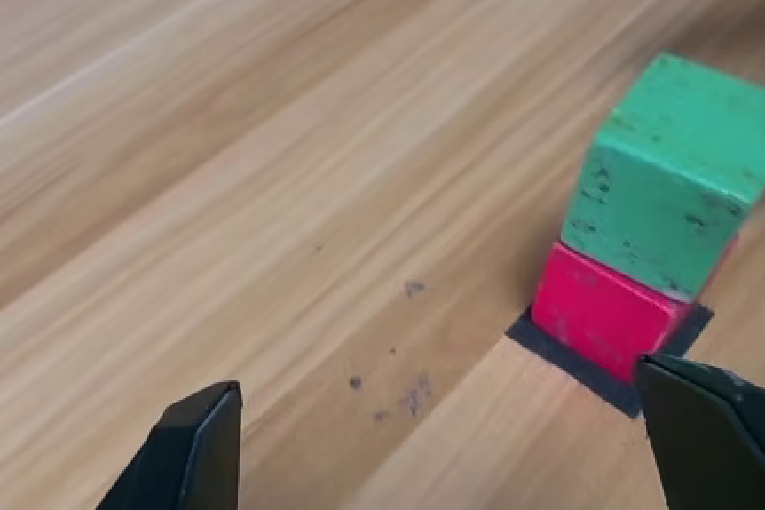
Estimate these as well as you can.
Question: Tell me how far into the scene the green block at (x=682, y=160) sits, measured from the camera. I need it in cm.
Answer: That's 16.1cm.

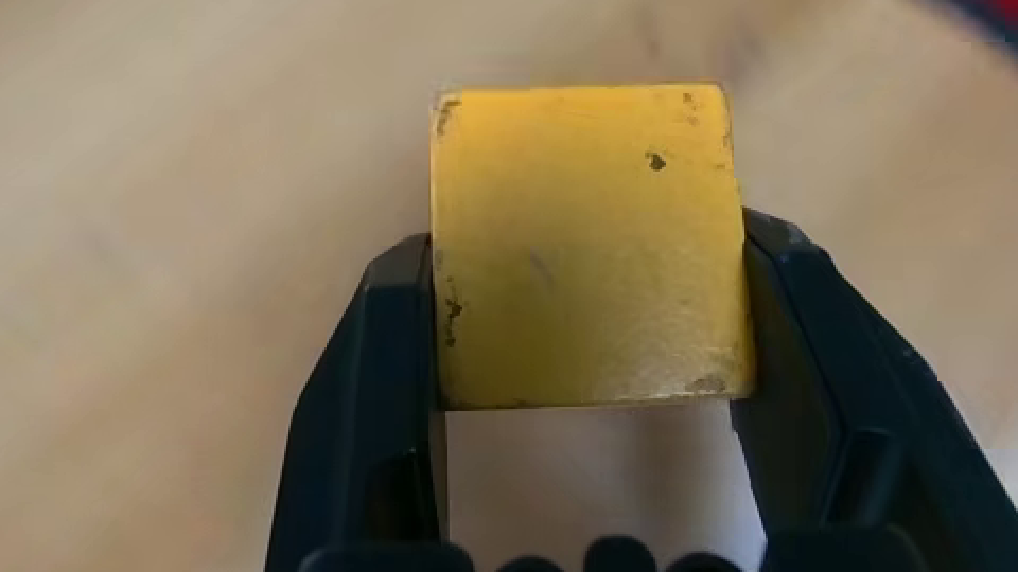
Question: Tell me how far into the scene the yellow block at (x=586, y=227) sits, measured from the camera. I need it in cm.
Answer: That's 10.2cm.

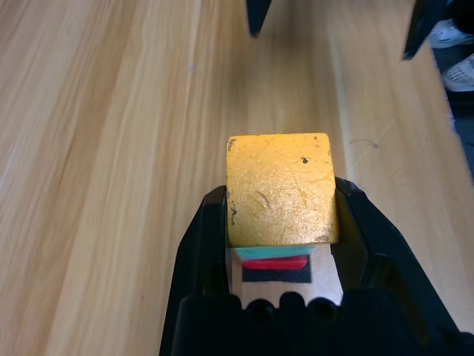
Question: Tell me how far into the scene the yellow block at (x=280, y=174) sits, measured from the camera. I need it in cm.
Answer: That's 10.2cm.

